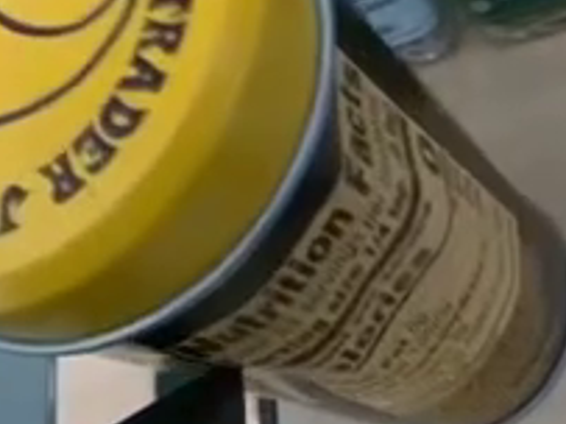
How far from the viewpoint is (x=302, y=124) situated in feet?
0.25

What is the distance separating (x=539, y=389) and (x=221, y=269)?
0.09 m

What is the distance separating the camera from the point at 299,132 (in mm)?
77

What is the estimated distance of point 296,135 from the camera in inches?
3.02

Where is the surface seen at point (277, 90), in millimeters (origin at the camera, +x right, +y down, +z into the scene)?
(0, -10, 74)

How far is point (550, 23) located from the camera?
0.17 meters

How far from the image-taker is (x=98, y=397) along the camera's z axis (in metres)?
0.39

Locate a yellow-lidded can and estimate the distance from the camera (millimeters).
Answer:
(160, 143), 70 millimeters

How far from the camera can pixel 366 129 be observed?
0.09 m

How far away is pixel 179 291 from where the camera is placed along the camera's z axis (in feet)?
0.25

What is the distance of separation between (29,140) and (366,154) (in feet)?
0.10

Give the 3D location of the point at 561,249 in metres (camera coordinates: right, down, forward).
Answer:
(0.049, 0.007, 0.154)

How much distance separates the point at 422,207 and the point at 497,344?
40 mm

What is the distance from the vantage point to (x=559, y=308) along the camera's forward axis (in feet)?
0.49
